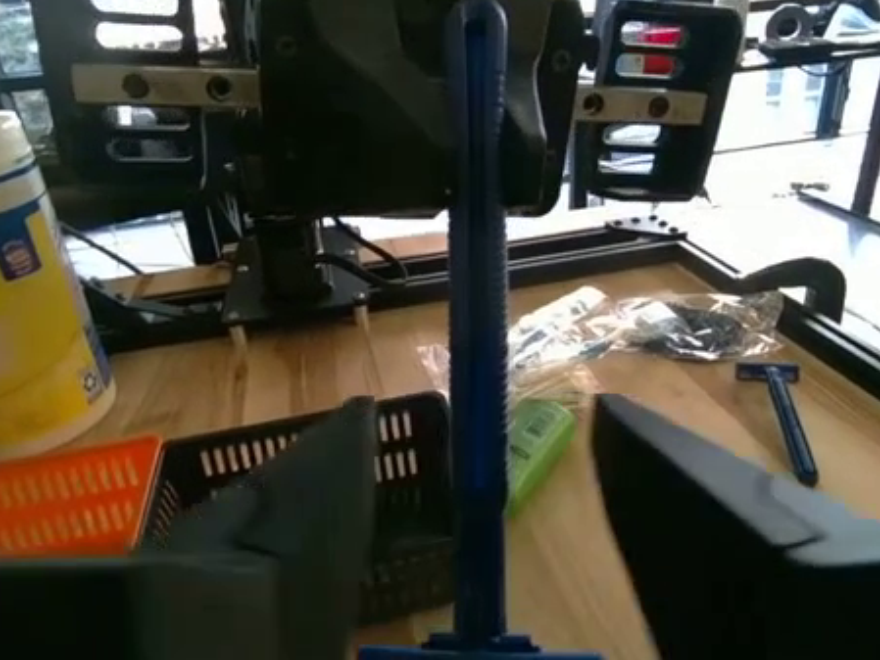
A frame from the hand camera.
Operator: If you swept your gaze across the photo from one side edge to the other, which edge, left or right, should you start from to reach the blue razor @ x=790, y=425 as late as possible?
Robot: left
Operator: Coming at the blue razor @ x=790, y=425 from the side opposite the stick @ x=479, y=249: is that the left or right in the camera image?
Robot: right
